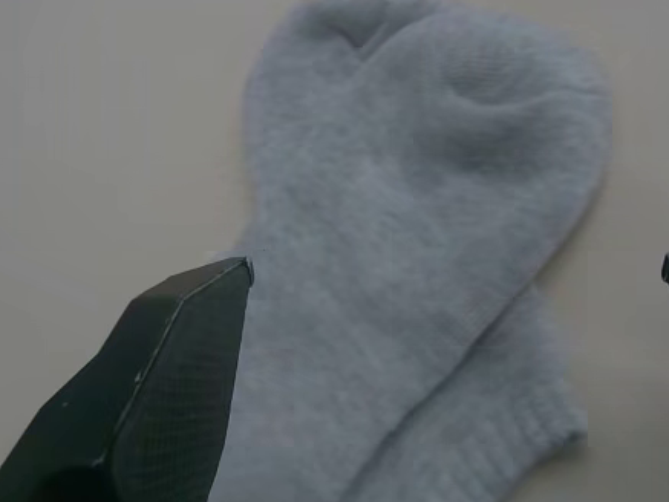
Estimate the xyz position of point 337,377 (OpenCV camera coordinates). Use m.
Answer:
(0.001, 0.028, 0.137)

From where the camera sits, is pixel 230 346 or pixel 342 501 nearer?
pixel 230 346

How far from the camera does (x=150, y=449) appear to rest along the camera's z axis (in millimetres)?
65

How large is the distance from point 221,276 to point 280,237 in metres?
0.07

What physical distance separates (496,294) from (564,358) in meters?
0.02

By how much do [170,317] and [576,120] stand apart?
0.324ft

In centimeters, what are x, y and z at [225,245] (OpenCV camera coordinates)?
(-2.9, -0.2, 16.7)

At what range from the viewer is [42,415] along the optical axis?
6.3 centimetres

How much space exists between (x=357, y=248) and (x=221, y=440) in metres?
0.07

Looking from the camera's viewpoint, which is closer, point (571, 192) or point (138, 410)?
point (138, 410)

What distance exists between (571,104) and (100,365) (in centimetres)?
10.9

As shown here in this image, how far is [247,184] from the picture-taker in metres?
0.17

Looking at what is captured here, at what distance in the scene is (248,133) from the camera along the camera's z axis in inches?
7.04

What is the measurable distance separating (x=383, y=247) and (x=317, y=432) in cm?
4.4

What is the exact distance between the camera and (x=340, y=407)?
13.4 centimetres

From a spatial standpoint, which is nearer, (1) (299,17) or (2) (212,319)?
(2) (212,319)

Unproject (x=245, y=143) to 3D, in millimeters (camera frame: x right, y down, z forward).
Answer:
(-26, -32, 180)

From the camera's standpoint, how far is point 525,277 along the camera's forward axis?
0.406ft

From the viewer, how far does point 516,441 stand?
12.1cm

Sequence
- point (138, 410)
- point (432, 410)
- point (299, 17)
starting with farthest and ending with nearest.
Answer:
point (299, 17), point (432, 410), point (138, 410)

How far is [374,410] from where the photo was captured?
0.428 ft

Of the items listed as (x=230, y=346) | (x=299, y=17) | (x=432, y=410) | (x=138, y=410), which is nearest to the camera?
(x=138, y=410)

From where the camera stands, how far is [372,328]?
5.37 inches
